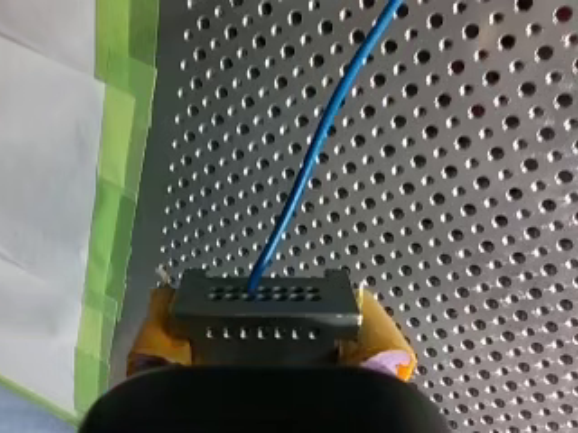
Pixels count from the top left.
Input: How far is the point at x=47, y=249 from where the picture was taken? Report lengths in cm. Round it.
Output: 52 cm
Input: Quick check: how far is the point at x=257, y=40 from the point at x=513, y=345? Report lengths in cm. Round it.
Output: 27 cm
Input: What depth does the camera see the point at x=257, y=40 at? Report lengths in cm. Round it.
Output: 35 cm
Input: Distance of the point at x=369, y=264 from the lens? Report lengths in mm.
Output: 401 mm
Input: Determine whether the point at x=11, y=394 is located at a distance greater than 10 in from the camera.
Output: Yes
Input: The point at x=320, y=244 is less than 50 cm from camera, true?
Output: Yes
